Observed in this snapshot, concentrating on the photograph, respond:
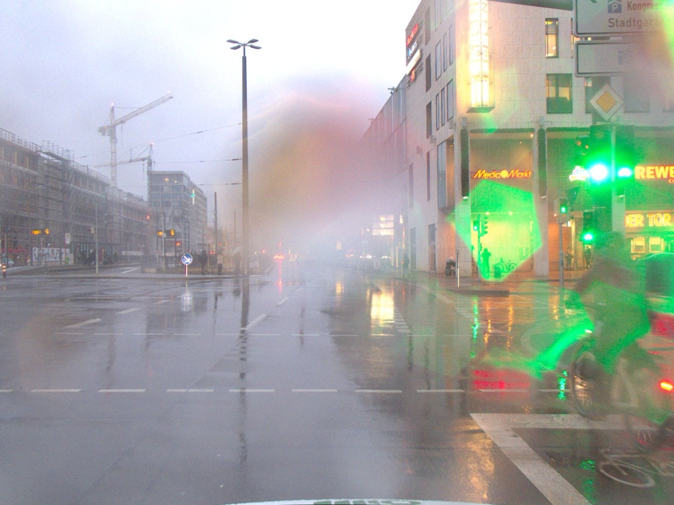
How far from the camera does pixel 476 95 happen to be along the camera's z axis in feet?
34.9

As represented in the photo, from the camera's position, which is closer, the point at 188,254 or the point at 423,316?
the point at 188,254

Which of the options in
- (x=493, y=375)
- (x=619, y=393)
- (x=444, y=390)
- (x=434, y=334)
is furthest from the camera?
(x=434, y=334)

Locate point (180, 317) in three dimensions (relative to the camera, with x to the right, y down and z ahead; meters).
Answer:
(-8.89, 3.48, 38.45)

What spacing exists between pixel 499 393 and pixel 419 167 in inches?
2000

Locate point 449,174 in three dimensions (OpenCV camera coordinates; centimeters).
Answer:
(795, -525, 4822)

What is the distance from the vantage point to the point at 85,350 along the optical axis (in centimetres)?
1018

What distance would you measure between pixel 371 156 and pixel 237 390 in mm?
49441

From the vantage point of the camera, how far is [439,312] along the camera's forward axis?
50.7 m

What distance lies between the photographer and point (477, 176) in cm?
4826

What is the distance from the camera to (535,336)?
40.5 feet

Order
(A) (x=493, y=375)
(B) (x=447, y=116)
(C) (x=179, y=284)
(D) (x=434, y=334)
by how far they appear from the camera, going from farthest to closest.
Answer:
(D) (x=434, y=334), (B) (x=447, y=116), (C) (x=179, y=284), (A) (x=493, y=375)

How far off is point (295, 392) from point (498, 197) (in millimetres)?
42851

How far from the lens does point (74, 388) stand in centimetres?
739

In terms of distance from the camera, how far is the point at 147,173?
37716 millimetres

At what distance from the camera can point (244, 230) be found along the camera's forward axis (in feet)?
148

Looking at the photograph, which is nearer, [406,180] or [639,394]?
[639,394]

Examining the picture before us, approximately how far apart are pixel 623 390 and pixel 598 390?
2.61 ft

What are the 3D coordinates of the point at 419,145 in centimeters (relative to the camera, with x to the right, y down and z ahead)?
(691, -856, 5687)

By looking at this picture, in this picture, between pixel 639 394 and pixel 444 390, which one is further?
pixel 444 390

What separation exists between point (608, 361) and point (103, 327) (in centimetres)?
989

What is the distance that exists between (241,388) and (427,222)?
157ft

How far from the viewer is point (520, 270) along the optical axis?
51354 millimetres
